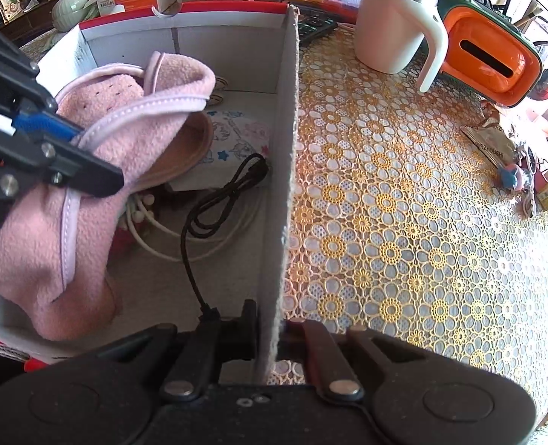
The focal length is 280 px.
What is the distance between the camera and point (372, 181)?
0.222 metres

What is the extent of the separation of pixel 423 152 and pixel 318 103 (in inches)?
4.51

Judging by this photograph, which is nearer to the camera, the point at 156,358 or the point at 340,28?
the point at 156,358

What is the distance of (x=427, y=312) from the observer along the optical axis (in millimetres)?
176

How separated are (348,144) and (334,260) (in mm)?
110

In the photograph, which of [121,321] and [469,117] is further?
[469,117]

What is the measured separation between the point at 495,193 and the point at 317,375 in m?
0.272

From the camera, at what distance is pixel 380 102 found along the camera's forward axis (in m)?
0.263

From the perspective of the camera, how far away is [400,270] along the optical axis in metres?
0.190

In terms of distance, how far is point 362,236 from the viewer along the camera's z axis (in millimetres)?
203

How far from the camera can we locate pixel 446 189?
21.7 centimetres

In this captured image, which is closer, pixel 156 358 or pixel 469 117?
pixel 156 358

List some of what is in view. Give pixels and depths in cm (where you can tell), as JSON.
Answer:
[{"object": "white cord", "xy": [147, 246]}, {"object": "lace-patterned table", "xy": [400, 229]}, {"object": "black cable", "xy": [223, 199]}, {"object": "printed packet", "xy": [242, 134], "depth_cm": 21.6}, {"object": "slipper", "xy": [117, 134]}]

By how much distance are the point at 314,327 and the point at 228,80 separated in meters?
0.230

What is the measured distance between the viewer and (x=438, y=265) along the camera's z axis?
0.190 m

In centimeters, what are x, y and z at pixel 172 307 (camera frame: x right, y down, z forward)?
(-6.5, 5.4, 16.4)

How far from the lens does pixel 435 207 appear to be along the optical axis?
21.1cm

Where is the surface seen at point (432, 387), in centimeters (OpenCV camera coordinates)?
(3.6, 3.6, 4.7)
